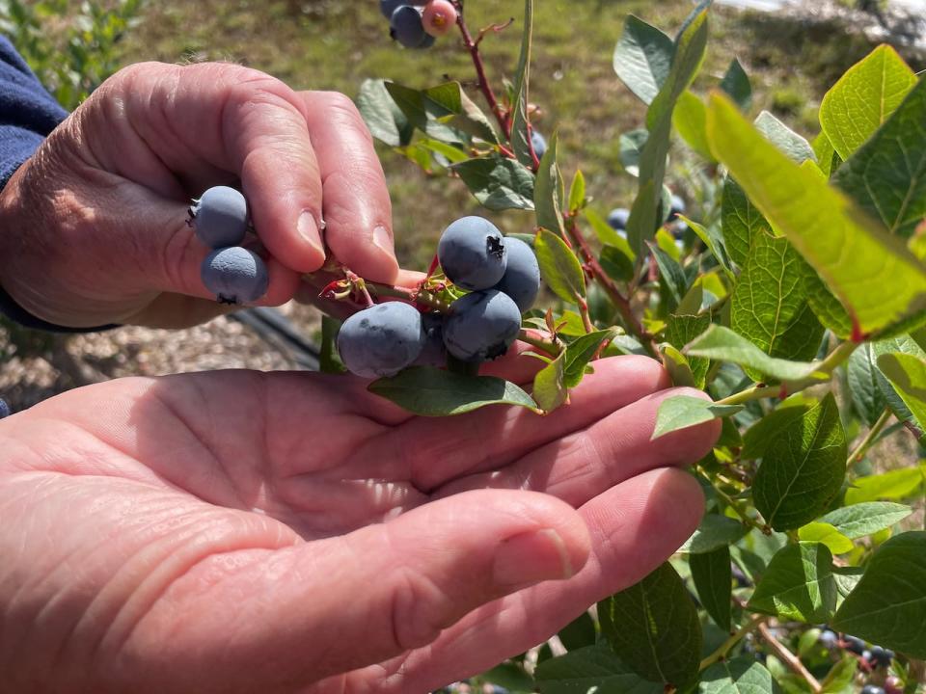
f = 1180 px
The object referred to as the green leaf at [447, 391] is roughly 3 cm long.
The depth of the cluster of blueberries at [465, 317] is 23 cm.
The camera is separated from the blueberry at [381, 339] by 22 cm.
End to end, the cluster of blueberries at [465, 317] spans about 4 cm.
